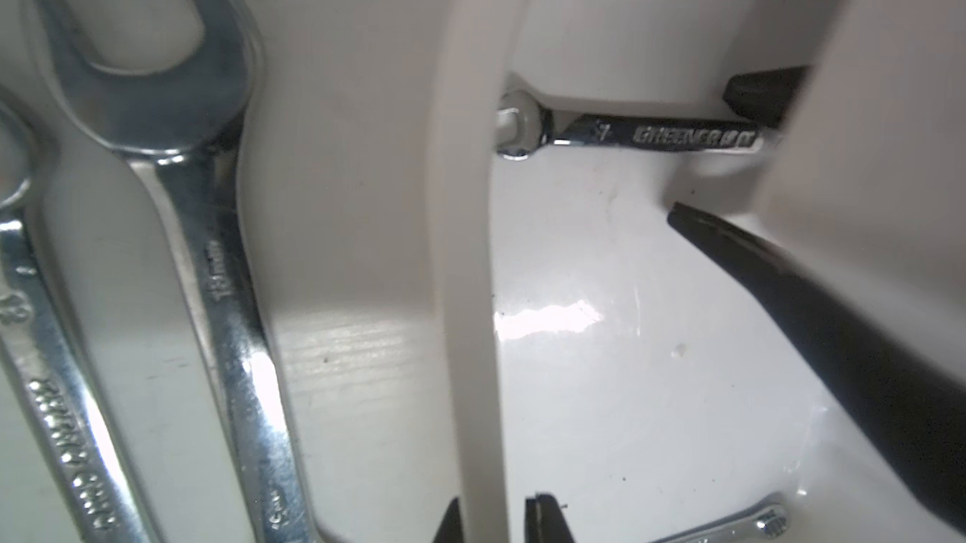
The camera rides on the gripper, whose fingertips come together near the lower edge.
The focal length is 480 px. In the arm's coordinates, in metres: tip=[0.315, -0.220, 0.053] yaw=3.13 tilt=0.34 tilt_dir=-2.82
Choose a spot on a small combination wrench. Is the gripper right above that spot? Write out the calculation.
Small combination wrench: pixel (765, 521)
Going straight down, the gripper lands at: (463, 387)
Gap right in the picture ~ 0.122 m
Gap up in the picture ~ -0.088 m
Picture right, in the arm's axes = (cos(yaw), sin(yaw)) = (cos(3.13), sin(3.13)) = (-1.000, 0.012)
Picture up, in the arm's axes = (-sin(yaw), cos(yaw)) = (-0.012, -1.000)
Move = gap right * picture right + gap up * picture up = 0.122 * (-1.000, 0.012) + (-0.088) * (-0.012, -1.000) = (-0.121, 0.089) m
Target = tip + move = (0.315, -0.220) + (-0.121, 0.089) = (0.194, -0.131) m
Length of the move = sqrt((-0.121)**2 + 0.089**2) = 0.150 m
Lined up (within 0.02 m)? 0.150 >= 0.02, so no
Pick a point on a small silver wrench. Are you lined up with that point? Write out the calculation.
Small silver wrench: pixel (532, 126)
Going straight down, the gripper lands at: (463, 387)
Gap right in the picture ~ 0.017 m
Gap up in the picture ~ 0.067 m
Picture right, in the arm's axes = (cos(yaw), sin(yaw)) = (cos(3.13), sin(3.13)) = (-1.000, 0.012)
Picture up, in the arm's axes = (-sin(yaw), cos(yaw)) = (-0.012, -1.000)
Move = gap right * picture right + gap up * picture up = 0.017 * (-1.000, 0.012) + 0.067 * (-0.012, -1.000) = (-0.018, -0.067) m
Target = tip + move = (0.315, -0.220) + (-0.018, -0.067) = (0.297, -0.287) m
Length of the move = sqrt((-0.018)**2 + (-0.067)**2) = 0.069 m
Lined up (within 0.02 m)? 0.069 >= 0.02, so no
